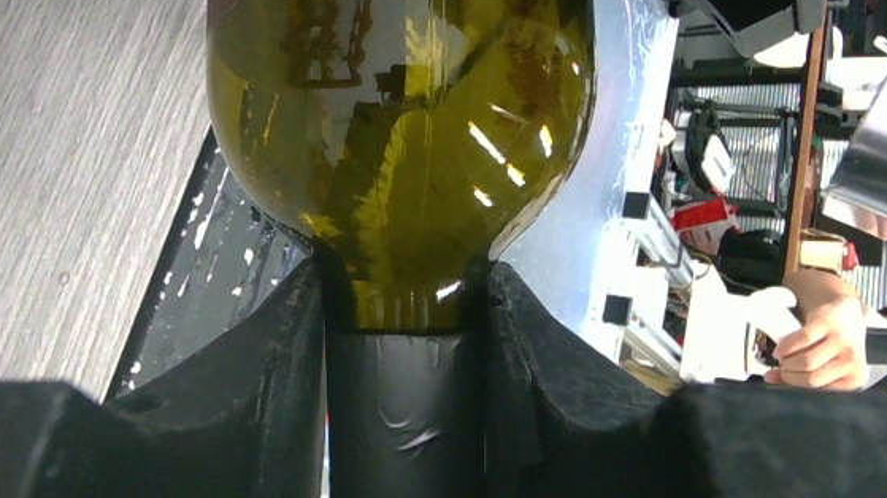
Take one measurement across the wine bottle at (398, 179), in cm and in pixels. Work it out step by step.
Real size ≈ 5.6 cm
Opposite edges: (238, 179), (564, 179)
Apparent size = 564 - 238 = 326 px
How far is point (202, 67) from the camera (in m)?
0.282
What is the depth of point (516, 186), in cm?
11.4
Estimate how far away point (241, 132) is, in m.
0.112
